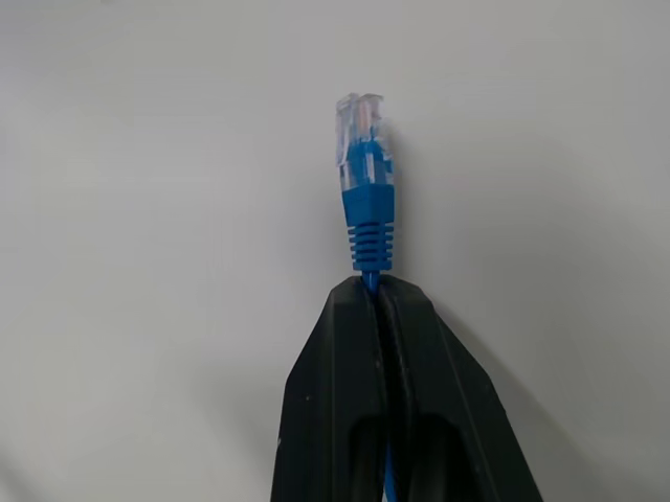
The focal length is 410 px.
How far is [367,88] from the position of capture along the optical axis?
10.1 cm

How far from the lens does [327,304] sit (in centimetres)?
8.0

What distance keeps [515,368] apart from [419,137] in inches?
2.26

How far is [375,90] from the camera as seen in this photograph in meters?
0.101

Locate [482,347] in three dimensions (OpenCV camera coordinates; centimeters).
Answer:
(3.4, 2.2, 9.3)

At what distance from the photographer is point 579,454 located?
88 mm

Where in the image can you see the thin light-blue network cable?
(366,214)

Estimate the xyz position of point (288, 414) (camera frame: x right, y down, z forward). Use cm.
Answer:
(-0.6, 2.4, 6.1)

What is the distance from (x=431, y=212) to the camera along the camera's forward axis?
0.321ft

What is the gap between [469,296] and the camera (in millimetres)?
94

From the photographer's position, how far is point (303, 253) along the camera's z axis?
0.105 metres

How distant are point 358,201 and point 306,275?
0.026 metres

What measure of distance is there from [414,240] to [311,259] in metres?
0.026

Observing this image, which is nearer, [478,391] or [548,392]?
[478,391]

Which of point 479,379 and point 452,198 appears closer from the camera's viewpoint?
point 479,379

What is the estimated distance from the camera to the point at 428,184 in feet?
0.323

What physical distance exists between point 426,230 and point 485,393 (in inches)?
1.71

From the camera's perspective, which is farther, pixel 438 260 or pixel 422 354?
pixel 438 260
